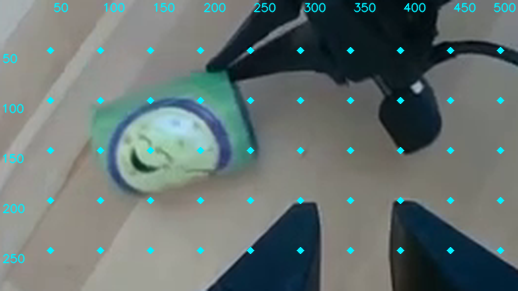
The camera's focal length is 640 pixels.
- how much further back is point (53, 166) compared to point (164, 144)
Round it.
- 7 cm
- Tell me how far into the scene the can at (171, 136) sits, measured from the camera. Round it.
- 36 cm
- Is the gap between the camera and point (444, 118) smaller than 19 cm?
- no
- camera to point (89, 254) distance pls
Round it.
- 42 cm
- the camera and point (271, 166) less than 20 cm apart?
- no
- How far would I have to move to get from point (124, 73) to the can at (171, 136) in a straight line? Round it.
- 10 cm
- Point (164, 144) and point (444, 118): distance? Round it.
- 19 cm
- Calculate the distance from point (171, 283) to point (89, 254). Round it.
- 6 cm
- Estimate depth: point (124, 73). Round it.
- 44 cm
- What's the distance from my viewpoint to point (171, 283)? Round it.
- 41 cm
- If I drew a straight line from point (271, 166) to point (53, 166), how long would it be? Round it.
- 14 cm
